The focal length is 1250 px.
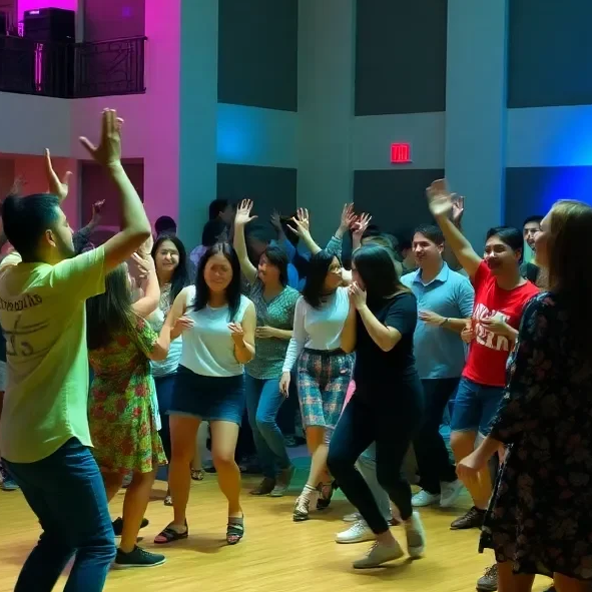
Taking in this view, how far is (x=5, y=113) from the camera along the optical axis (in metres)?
13.4

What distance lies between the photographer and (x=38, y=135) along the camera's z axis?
45.3 feet

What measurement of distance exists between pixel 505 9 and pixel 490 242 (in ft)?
23.8

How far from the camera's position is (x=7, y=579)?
18.8ft

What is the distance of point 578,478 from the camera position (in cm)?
363

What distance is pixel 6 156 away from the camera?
15.1 meters

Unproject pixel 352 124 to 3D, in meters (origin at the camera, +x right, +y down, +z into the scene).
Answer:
(0.63, -1.92, 14.08)

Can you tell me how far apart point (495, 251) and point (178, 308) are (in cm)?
174

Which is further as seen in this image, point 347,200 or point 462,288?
point 347,200

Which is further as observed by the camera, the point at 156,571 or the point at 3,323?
the point at 156,571

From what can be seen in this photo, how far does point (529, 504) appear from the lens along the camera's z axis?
365 centimetres

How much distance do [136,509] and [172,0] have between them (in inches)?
326

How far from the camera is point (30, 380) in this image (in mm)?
3986

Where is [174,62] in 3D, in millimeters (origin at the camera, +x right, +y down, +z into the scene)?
(-1267, -2436, 13019)

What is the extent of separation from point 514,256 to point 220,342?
158cm

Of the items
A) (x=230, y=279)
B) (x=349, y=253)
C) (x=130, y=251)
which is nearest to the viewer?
(x=130, y=251)

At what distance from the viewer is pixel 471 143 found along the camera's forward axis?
42.8 feet

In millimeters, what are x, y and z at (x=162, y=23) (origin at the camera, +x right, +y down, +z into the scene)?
(-1405, -2871, 13147)

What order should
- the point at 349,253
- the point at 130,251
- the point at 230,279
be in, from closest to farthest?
1. the point at 130,251
2. the point at 230,279
3. the point at 349,253

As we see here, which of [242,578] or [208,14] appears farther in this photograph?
[208,14]

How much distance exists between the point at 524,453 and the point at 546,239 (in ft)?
2.07

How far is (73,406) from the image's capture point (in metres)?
4.00

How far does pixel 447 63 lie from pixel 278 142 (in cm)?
216
